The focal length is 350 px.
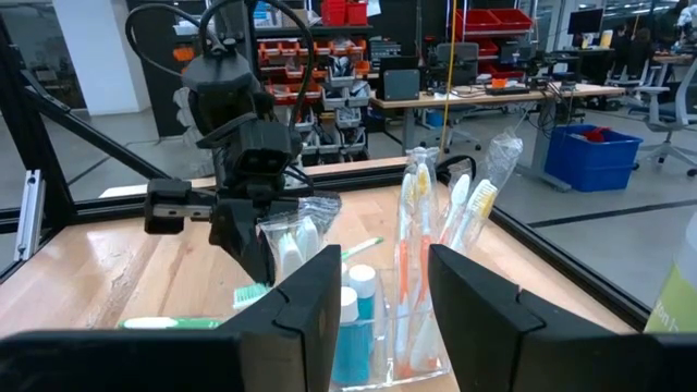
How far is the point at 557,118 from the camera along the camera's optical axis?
2.846 metres

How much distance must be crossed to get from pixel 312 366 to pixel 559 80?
3372mm

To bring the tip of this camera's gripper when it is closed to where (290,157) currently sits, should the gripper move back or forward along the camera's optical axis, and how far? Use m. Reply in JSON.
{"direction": "forward", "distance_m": 0.212}

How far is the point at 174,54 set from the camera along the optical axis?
2.524 metres

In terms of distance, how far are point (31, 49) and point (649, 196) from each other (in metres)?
6.824

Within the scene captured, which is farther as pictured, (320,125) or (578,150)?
(578,150)

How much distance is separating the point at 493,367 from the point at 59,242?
0.707 m

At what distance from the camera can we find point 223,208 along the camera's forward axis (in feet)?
1.019

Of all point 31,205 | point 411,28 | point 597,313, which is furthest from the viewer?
point 411,28

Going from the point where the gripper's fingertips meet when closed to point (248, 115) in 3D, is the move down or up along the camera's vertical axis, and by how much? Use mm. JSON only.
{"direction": "up", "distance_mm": 93}

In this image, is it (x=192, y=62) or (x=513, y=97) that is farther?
(x=513, y=97)

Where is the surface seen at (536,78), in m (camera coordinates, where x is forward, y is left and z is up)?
(2.758, -1.455, 0.934)

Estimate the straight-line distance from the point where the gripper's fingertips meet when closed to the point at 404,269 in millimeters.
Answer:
235

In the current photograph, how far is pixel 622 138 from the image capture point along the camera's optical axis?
9.033 ft

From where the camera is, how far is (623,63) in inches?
166.22

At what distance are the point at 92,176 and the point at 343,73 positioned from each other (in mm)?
2514

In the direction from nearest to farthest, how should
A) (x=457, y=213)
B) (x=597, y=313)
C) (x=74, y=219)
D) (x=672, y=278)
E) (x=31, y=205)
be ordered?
(x=672, y=278), (x=457, y=213), (x=597, y=313), (x=31, y=205), (x=74, y=219)

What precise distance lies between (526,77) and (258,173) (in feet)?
10.132

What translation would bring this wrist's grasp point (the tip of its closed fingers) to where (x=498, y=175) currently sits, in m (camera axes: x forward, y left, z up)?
(0.183, -0.111, 0.037)

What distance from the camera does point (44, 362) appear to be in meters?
0.036

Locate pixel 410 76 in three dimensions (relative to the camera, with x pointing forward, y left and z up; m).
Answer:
(2.309, -0.383, 0.792)

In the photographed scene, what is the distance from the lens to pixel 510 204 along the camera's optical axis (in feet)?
8.567

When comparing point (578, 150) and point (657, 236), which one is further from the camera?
point (578, 150)

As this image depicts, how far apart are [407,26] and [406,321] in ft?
13.388

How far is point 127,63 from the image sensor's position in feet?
15.206

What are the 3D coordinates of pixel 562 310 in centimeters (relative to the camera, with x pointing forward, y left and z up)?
(6.5, -3.9, -2.1)

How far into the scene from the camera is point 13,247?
0.569m
